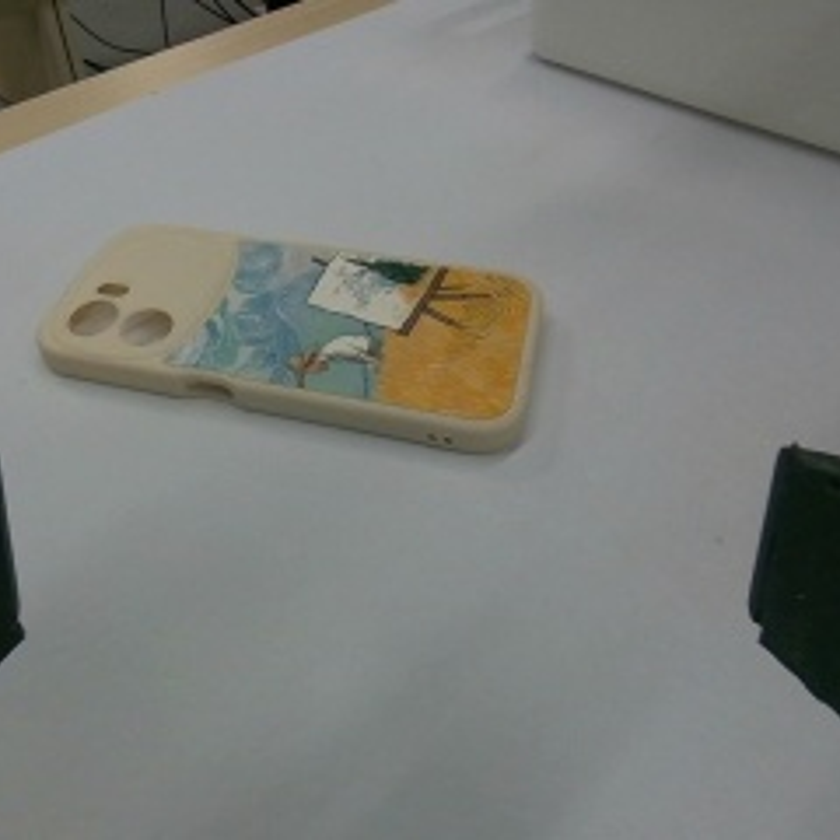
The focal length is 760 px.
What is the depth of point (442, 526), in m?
0.214
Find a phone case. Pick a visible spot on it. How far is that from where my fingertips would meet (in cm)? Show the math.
Where the fingertips would meet: pixel (386, 471), depth ≈ 11.4 cm
Phone case: pixel (334, 337), depth ≈ 25.5 cm
Ahead = object depth − fingertip depth = 25.5 − 11.4 = 14.1 cm
Right of the fingertips ≈ -0.6 cm
Down from the fingertips ≈ -3.5 cm
Distance = √(ahead² + right² + down²) = √(14.1² + (-0.6)² + (-3.5)²) = 14.5 cm
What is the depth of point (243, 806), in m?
0.165
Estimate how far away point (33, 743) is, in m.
0.176
